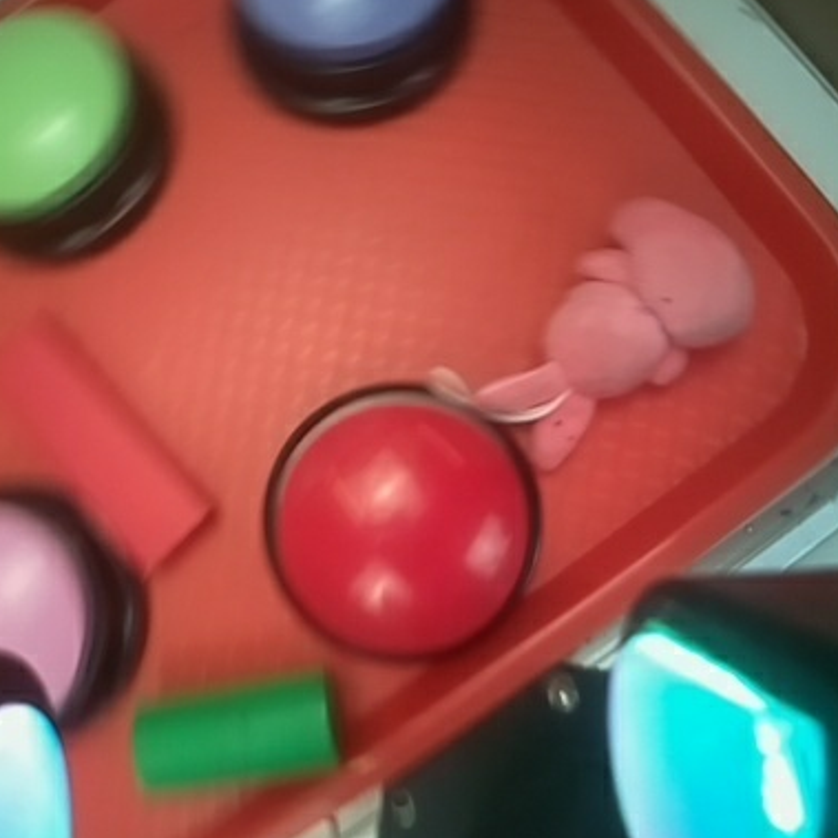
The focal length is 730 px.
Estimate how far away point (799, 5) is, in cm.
24.6
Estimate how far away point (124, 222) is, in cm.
26.4
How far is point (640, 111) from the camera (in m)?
0.253
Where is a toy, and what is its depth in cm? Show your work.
Location: (666, 292)
Edge pixels: (530, 421), (719, 232)
Size in the image = sqrt((719 - 530)**2 + (421 - 232)**2) = 267 px
Real size ~ 8.1 cm
Depth = focal length * real size / size in the image = 730 * 8.1 / 267 = 22.1 cm
